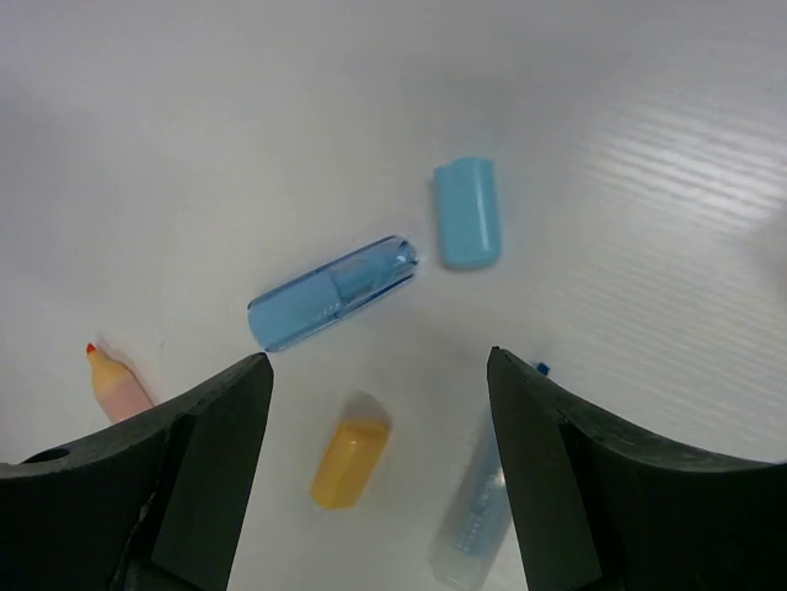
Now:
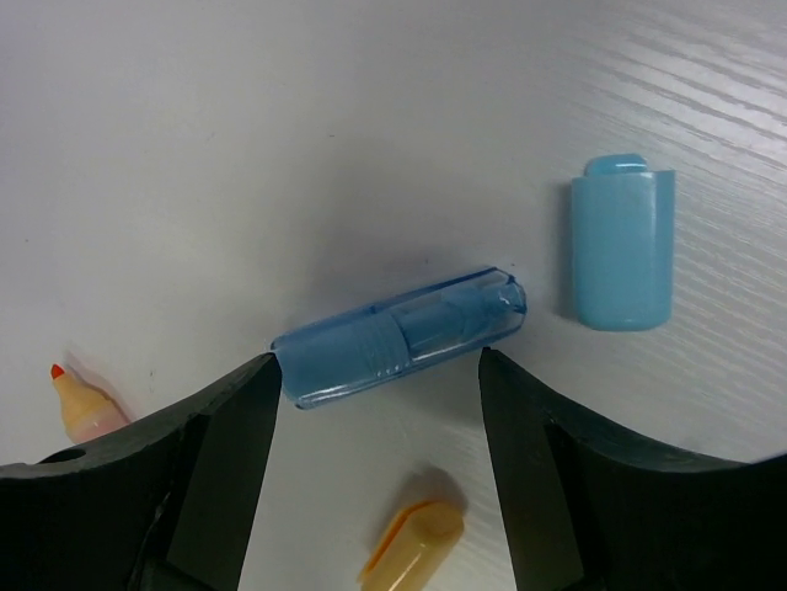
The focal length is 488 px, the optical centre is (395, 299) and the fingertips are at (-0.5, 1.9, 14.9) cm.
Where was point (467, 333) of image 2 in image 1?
[378, 282]
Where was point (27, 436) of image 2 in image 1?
[64, 401]
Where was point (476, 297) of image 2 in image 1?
[382, 256]
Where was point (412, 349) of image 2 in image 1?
[342, 297]
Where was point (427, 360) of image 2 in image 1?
[354, 306]
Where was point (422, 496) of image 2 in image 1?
[358, 420]
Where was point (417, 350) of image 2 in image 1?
[345, 298]
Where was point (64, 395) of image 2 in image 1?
[95, 365]
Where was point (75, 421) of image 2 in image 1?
[102, 384]
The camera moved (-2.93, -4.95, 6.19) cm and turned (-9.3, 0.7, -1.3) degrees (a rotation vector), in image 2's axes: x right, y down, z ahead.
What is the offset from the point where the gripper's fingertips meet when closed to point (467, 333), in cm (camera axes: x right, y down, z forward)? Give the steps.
In image 1: (378, 282)
Lens distortion: small
Without the rotation = (378, 282) rotated by (9.3, -0.7, 1.3) degrees = (373, 201)
Disparity in y = 201 − 333 = -132 px
Pixels from centre = 201 − 299 = -98 px
Depth = (focal length × move down − pixels from centre × move ahead) ÷ disparity = (488 × (-4.95) − (-98) × 6.19) ÷ (-132) = (-2415.6 − (-606.62)) ÷ (-132) = -1808.98 ÷ (-132) = 13.7 cm
Right of the camera = (x − centre x) × depth ÷ focal length = (467 − 395) × 13.7 ÷ 488 = 2.0 cm
Down from the camera = (y − centre y) × depth ÷ focal length = (333 − 299) × 13.7 ÷ 488 = 1.0 cm
From the fingertips = (right, down, depth) − fingertips = (2.0, 1.0, 13.7) − (-0.5, 1.9, 14.9) = (2.5, -0.9, -1.2) cm
Would the fingertips close on that exact spot? maybe
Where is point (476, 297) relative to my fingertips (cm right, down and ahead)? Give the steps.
In image 1: (382, 256)
Lens distortion: small
Without the rotation = (382, 256) rotated by (9.3, -0.7, 1.3) degrees = (377, 174)
Disparity in y = 174 − 297 = -123 px
Pixels from centre = 174 − 299 = -125 px
Depth = (focal length × move down − pixels from centre × move ahead) ÷ disparity = (488 × (-4.95) − (-125) × 6.19) ÷ (-123) = (-2415.6 − (-773.75)) ÷ (-123) = -1641.85 ÷ (-123) = 13.3 cm
Right of the camera = (x − centre x) × depth ÷ focal length = (476 − 395) × 13.3 ÷ 488 = 2.2 cm
Down from the camera = (y − centre y) × depth ÷ focal length = (297 − 299) × 13.3 ÷ 488 = -0.1 cm
From the fingertips = (right, down, depth) − fingertips = (2.2, -0.1, 13.3) − (-0.5, 1.9, 14.9) = (2.7, -2.0, -1.6) cm
Would the fingertips close on that exact spot? no
